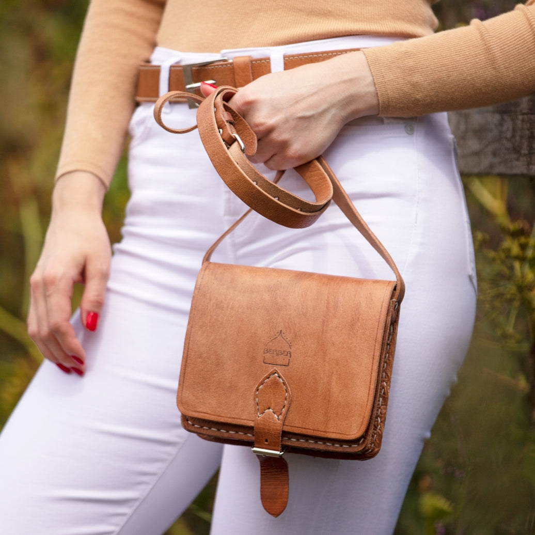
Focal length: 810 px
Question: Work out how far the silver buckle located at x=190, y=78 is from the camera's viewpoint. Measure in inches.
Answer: 29.9

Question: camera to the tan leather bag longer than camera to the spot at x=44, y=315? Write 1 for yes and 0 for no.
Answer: 0

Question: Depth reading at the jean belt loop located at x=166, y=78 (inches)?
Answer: 30.9

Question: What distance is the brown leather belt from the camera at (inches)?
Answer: 29.4

